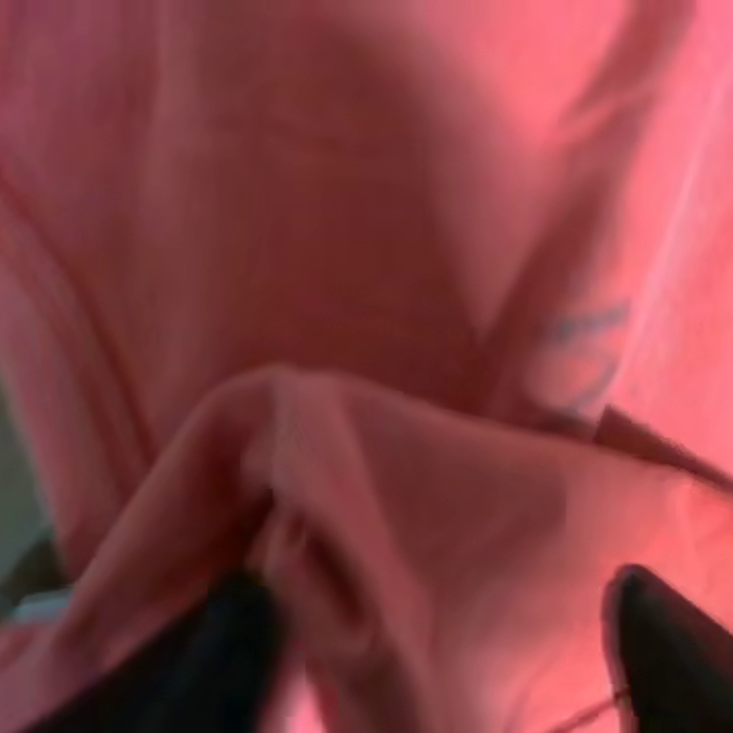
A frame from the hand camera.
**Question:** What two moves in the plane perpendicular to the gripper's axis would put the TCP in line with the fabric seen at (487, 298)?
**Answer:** right by 1.1 cm, up by 2.4 cm

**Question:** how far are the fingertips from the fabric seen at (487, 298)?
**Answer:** 6.7 cm

